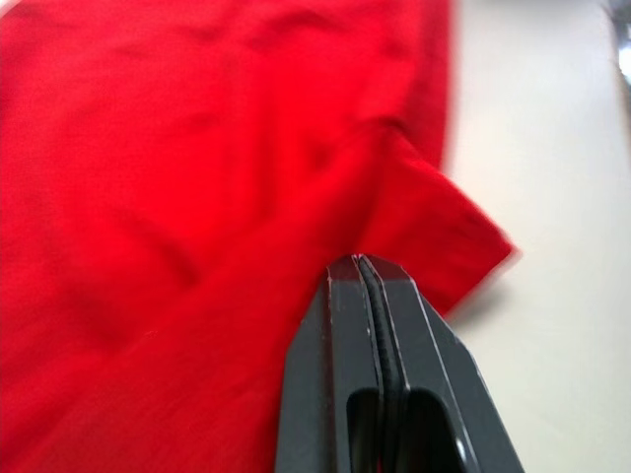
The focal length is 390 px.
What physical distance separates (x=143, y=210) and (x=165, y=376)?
6.8 cm

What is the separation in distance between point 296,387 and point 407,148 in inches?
3.16

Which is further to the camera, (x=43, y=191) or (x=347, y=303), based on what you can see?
(x=43, y=191)

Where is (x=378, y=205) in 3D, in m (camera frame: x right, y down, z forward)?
(0.017, -0.008, 0.106)

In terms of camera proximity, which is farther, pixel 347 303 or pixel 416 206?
pixel 416 206

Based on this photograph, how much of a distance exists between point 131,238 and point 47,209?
0.130ft

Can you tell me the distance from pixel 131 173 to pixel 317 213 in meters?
0.083

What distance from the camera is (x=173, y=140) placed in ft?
0.502

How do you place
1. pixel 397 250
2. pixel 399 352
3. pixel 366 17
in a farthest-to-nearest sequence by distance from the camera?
pixel 366 17, pixel 397 250, pixel 399 352

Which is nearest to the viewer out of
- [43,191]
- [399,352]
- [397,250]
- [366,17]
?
[399,352]

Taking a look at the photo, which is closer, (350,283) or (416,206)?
(350,283)

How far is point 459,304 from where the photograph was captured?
10.1 centimetres

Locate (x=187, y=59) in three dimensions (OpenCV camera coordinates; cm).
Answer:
(-6.2, -8.6, 18.7)

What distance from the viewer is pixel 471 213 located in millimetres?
105

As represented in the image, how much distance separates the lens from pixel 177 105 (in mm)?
168

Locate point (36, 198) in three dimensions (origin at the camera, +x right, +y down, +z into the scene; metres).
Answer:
(-0.101, -0.013, 0.138)

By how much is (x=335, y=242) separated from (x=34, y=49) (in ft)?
0.674

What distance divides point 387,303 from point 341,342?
0.040 feet

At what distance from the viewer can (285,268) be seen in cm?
9.1

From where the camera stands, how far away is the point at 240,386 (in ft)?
0.244

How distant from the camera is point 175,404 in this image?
0.245 ft

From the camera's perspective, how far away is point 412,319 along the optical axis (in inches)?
2.62

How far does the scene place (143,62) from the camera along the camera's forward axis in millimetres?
189
